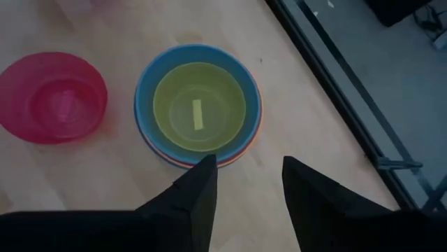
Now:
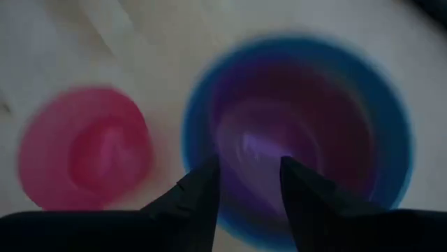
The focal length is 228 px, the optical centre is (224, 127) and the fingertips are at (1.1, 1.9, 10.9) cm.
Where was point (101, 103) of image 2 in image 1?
[64, 66]
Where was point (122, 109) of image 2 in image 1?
[83, 73]
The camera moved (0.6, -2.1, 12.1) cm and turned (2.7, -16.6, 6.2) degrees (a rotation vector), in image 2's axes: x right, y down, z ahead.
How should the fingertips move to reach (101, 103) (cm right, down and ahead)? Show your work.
In image 1: (64, 66)
Lens distortion: small
With the camera's turn undone = (64, 66) rotated by (-2.7, 16.6, -6.2) degrees = (145, 97)
Disparity in x = 145 - 101 = 44 px
Pixels from centre = 145 - 224 = -79 px
Depth = (focal length * move right - pixels from centre * move ahead) / disparity = (228 * 0.6 - (-79) * 12.1) / 44 = (136.8 - (-955.9)) / 44 = 1092.7 / 44 = 24.8 cm
Right of the camera = (x - centre x) * depth / focal length = (101 - 224) * 24.8 / 228 = -13.4 cm
Down from the camera = (y - centre y) * depth / focal length = (103 - 127) * 24.8 / 228 = -2.6 cm
From the fingertips = (right, down, depth) - fingertips = (-13.4, -2.6, 24.8) - (1.1, 1.9, 10.9) = (-14.5, -4.5, 13.9) cm
Would closing now pinch that exact spot? no
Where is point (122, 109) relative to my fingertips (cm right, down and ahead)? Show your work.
In image 1: (83, 73)
Lens distortion: small
With the camera's turn undone = (83, 73) rotated by (-2.7, 16.6, -6.2) degrees = (159, 100)
Disparity in x = 159 - 122 = 37 px
Pixels from centre = 159 - 224 = -65 px
Depth = (focal length * move right - pixels from centre * move ahead) / disparity = (228 * 0.6 - (-65) * 12.1) / 37 = (136.8 - (-786.5)) / 37 = 923.3 / 37 = 25.0 cm
Right of the camera = (x - centre x) * depth / focal length = (122 - 224) * 25.0 / 228 = -11.2 cm
Down from the camera = (y - centre y) * depth / focal length = (109 - 127) * 25.0 / 228 = -2.0 cm
From the fingertips = (right, down, depth) - fingertips = (-11.2, -2.0, 25.0) - (1.1, 1.9, 10.9) = (-12.3, -3.9, 14.1) cm
Would closing now pinch that exact spot? no
